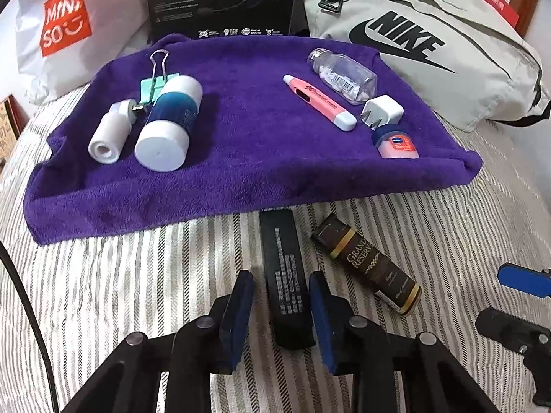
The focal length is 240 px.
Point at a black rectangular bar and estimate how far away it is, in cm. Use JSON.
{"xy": [286, 278], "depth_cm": 11.8}
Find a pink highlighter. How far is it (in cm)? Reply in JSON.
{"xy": [318, 102], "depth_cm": 18.6}
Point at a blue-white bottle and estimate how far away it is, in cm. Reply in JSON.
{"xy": [168, 124], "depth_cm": 12.5}
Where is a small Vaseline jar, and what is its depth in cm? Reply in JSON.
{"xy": [396, 141], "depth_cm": 16.2}
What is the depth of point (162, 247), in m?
0.128
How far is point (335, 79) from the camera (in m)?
0.201
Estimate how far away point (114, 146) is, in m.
0.135
